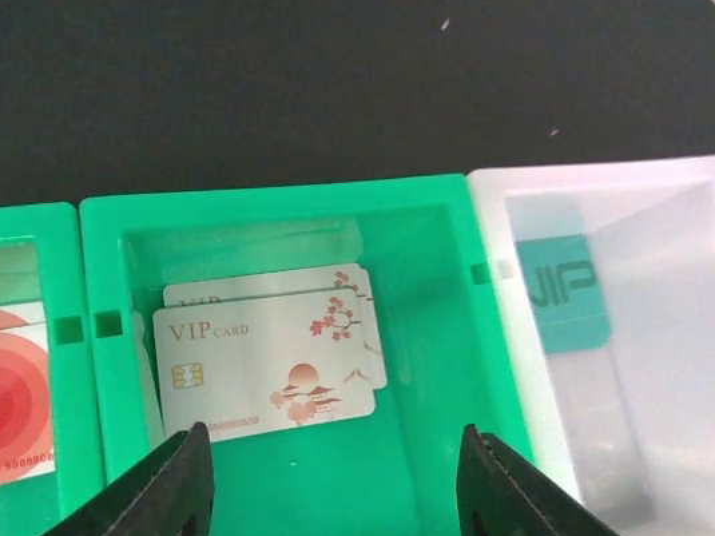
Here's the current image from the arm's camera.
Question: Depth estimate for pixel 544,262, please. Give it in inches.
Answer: roughly 10.6 inches

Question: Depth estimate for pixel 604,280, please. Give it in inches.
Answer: roughly 10.7 inches

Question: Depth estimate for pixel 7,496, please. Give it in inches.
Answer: roughly 6.9 inches

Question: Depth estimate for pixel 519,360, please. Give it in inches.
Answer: roughly 6.6 inches

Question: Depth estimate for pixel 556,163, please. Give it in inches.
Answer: roughly 11.7 inches

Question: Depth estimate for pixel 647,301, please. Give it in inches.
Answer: roughly 9.9 inches

